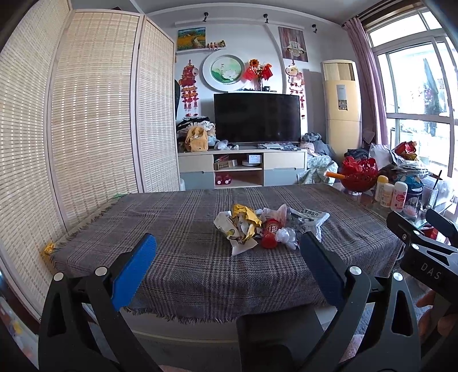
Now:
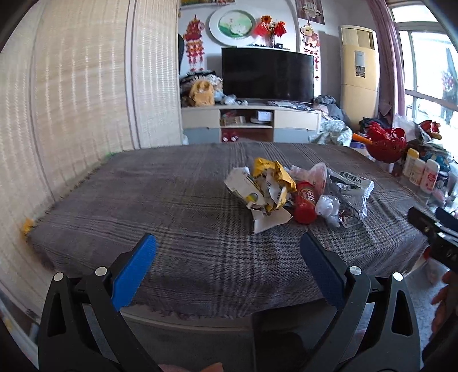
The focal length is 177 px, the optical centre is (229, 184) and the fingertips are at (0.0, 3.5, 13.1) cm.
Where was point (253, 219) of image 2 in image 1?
[231, 246]
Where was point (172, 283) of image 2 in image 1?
[176, 286]
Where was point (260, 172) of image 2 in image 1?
[236, 214]
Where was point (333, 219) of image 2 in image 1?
[290, 244]
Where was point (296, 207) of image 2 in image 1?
[263, 237]
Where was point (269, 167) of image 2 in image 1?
[241, 211]
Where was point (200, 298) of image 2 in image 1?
[195, 299]
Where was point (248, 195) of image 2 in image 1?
[229, 230]
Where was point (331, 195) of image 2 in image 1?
[289, 227]
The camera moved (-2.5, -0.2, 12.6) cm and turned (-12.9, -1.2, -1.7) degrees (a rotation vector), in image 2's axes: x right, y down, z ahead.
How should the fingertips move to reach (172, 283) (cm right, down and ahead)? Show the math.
Match in image 1: (176, 286)
Lens distortion: too large to triangulate
Depth: about 17.7 cm
Right of the camera: about -6.8 cm
Down from the camera: about 11.6 cm
From the fingertips = (right, down, depth) - fingertips = (-6.8, 11.6, 17.7) - (0.0, 3.5, 13.1) = (-6.8, 8.1, 4.6) cm
Between the fingers? no
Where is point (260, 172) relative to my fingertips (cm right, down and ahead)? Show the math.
Match in image 1: (236, 214)
Lens distortion: small
Corrected for the turn = (236, 214) rotated by (12.9, 1.2, 1.7) degrees = (239, 174)
Shift in x = 239 - 260 = -21 px
Pixels from centre = 239 - 229 = 10 px
Depth = (focal length * move right - pixels from centre * move ahead) / shift = (177 * (-2.5) - 10 * 12.6) / (-21) = (-442.5 - 126) / (-21) = -568.5 / (-21) = 27.1 cm
Right of the camera = (x - centre x) * depth / focal length = (260 - 229) * 27.1 / 177 = 4.7 cm
Down from the camera = (y - centre y) * depth / focal length = (172 - 184) * 27.1 / 177 = -1.8 cm
From the fingertips = (right, down, depth) - fingertips = (4.7, -1.8, 27.1) - (0.0, 3.5, 13.1) = (4.7, -5.3, 14.0) cm
Between the fingers? no
